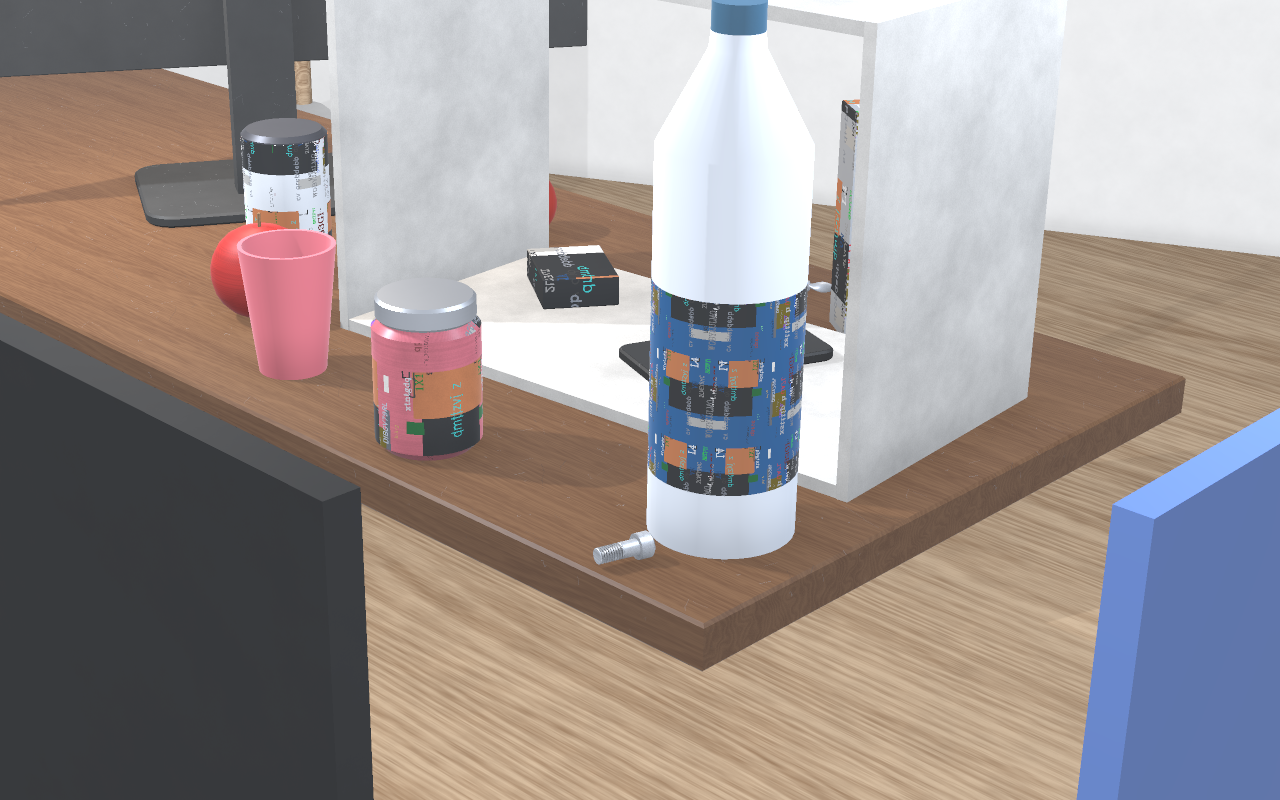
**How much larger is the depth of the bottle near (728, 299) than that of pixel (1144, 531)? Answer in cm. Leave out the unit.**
24

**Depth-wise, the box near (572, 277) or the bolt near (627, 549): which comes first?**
bolt

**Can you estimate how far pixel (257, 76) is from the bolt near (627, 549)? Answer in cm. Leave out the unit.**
76

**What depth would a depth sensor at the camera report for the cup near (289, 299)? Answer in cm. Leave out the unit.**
133

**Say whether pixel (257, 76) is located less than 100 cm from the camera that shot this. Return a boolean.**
false

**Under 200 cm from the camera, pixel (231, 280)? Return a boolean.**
true

